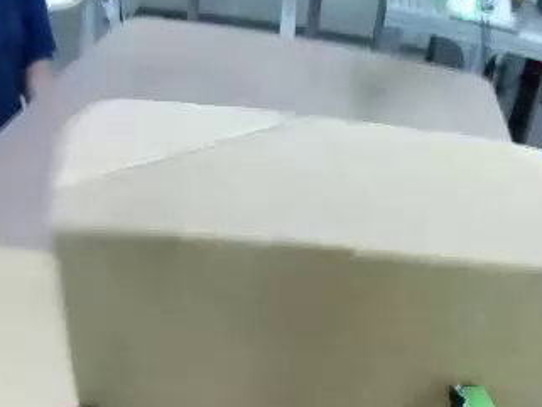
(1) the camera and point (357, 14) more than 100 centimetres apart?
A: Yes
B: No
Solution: A: Yes
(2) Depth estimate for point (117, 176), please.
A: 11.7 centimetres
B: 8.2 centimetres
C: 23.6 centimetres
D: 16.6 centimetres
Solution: A: 11.7 centimetres
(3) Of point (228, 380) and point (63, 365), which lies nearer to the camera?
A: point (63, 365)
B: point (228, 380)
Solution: B: point (228, 380)
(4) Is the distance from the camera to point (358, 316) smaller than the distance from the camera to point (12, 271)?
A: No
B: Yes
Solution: B: Yes
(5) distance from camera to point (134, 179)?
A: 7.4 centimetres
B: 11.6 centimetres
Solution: B: 11.6 centimetres
